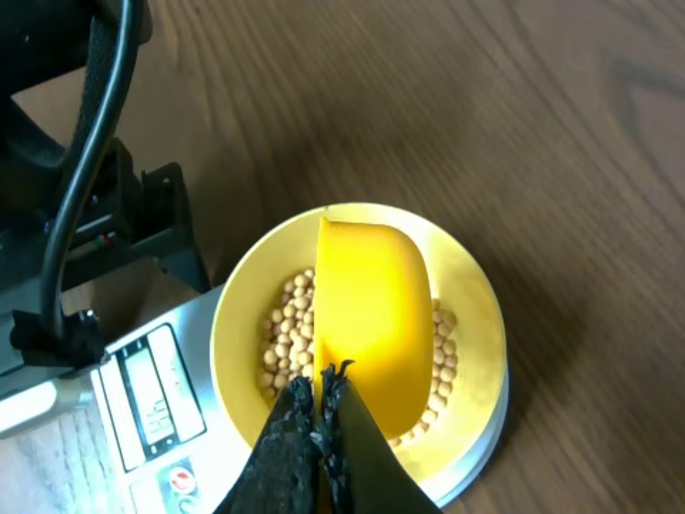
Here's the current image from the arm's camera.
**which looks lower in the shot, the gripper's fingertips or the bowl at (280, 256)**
The gripper's fingertips

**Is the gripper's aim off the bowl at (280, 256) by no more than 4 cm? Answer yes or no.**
Yes

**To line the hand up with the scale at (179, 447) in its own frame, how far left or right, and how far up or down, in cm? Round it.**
Left: 7 cm / down: 13 cm

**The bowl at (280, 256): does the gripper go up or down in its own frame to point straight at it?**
Down

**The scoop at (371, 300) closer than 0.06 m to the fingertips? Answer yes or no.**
Yes

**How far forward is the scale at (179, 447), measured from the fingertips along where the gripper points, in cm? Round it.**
~11 cm

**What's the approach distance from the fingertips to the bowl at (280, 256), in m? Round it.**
~0.13 m

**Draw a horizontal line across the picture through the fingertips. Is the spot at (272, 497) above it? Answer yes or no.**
No

